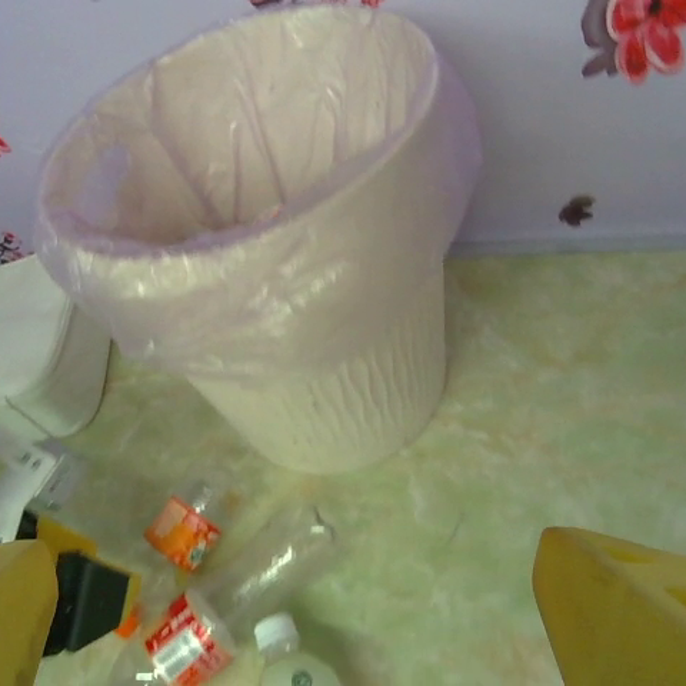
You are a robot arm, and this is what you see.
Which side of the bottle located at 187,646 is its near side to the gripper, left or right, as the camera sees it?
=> Right.
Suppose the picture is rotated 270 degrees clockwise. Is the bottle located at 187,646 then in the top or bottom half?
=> Bottom.
